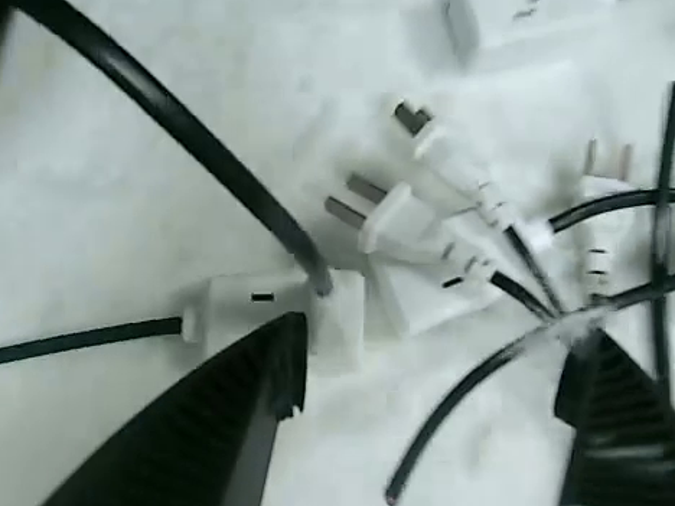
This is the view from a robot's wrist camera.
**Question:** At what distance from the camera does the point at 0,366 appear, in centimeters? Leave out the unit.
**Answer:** 21.1

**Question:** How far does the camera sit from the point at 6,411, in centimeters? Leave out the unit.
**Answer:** 20.7

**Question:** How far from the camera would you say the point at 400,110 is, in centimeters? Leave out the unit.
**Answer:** 22.7

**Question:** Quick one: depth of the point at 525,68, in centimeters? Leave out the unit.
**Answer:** 24.5

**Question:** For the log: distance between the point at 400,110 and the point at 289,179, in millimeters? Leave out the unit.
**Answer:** 46

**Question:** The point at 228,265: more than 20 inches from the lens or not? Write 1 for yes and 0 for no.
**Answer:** 0

